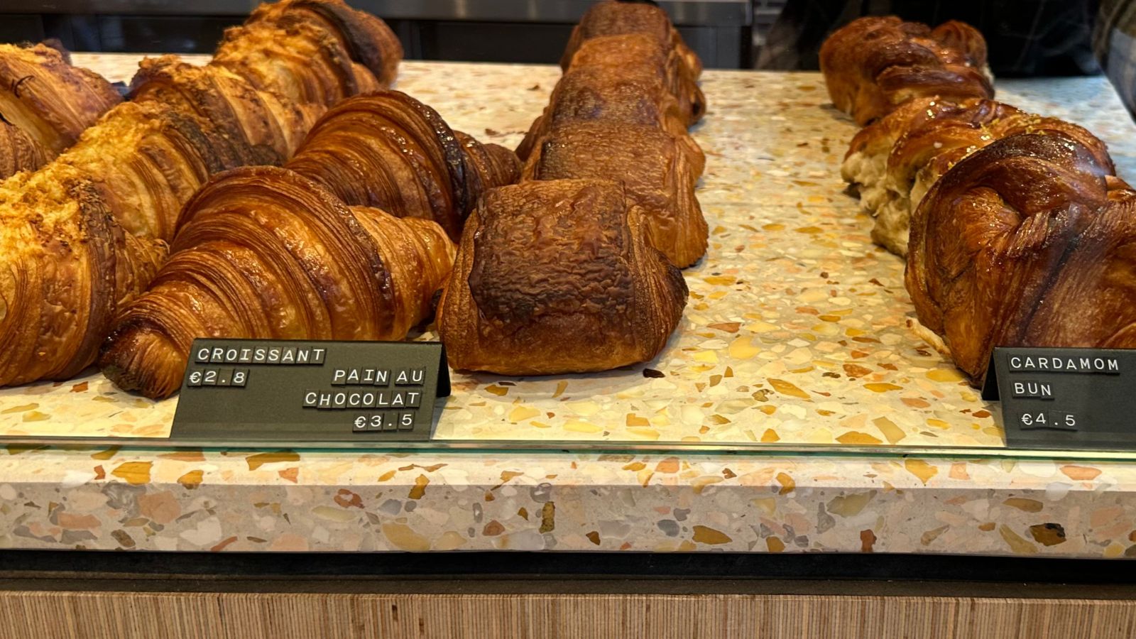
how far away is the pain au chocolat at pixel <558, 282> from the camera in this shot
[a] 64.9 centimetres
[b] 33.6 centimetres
[a] 64.9 centimetres
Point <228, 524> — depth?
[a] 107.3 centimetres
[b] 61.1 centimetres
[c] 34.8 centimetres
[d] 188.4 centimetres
[b] 61.1 centimetres
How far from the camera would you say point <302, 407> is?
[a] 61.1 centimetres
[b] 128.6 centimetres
[a] 61.1 centimetres
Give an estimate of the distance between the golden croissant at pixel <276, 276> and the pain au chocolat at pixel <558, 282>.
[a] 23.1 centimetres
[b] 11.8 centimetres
[b] 11.8 centimetres
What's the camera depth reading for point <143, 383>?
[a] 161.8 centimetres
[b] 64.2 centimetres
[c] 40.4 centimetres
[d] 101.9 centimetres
[b] 64.2 centimetres
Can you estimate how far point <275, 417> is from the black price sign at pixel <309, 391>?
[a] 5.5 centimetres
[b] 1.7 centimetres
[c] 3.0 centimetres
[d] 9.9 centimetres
[b] 1.7 centimetres
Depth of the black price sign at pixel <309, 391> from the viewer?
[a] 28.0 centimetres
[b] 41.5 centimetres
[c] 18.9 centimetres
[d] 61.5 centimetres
[d] 61.5 centimetres
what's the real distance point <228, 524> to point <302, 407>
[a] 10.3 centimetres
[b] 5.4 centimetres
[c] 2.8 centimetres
[b] 5.4 centimetres
